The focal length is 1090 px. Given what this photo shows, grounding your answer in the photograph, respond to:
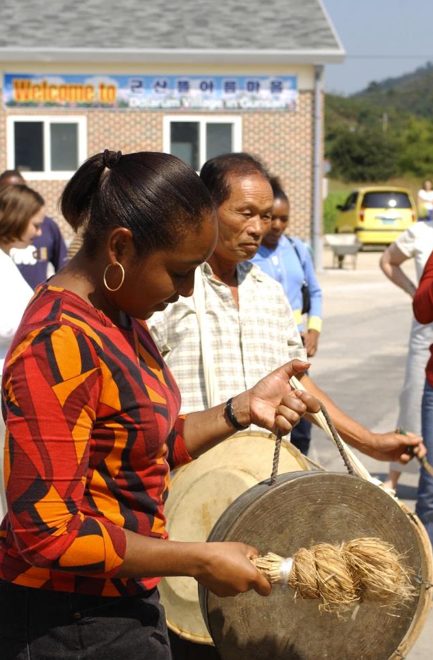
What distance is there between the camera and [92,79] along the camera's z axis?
2714 cm

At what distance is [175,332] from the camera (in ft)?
11.6

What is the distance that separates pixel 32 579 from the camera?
2104 millimetres

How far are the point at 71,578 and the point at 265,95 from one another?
25.7 m

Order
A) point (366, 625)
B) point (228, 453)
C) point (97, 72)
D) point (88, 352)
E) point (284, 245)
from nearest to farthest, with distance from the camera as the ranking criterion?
1. point (88, 352)
2. point (366, 625)
3. point (228, 453)
4. point (284, 245)
5. point (97, 72)

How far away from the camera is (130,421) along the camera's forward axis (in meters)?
2.11

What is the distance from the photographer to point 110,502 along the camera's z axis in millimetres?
2122

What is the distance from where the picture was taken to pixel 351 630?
2.57 meters

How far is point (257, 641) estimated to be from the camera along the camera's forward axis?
8.23 ft

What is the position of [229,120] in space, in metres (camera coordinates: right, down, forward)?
(0.33, -5.18, 27.20)

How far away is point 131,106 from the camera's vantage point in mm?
27060

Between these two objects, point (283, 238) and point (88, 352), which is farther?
point (283, 238)

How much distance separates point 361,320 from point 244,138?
9.71 meters

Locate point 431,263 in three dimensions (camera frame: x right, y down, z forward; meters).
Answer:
(1.08, -0.33, 5.45)

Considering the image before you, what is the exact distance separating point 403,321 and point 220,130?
10.2 meters

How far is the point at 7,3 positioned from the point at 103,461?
30034mm

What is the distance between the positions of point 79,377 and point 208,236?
16.5 inches

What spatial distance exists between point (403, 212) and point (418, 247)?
2790cm

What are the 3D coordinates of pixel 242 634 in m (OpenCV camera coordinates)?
(0.06, 0.70, 2.49)

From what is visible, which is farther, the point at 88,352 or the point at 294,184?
the point at 294,184

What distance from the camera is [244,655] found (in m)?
2.51

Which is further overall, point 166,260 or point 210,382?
point 210,382

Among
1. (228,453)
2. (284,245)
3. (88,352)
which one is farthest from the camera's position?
(284,245)
